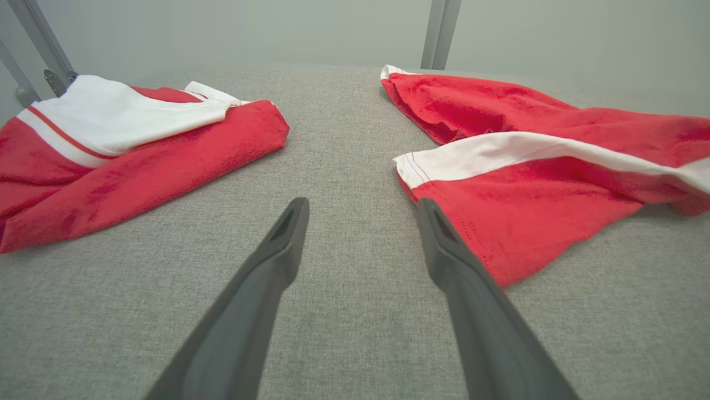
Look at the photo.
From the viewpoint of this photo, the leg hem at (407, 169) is 201 millimetres away.
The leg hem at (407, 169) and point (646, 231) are 182 millimetres apart.
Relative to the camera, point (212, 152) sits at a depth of 205 millimetres.
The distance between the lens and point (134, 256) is 165 millimetres.
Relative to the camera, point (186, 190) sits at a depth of 196 millimetres.
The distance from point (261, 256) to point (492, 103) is 267 millimetres.
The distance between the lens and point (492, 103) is 263 millimetres.
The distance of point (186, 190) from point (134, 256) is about 54 millimetres.
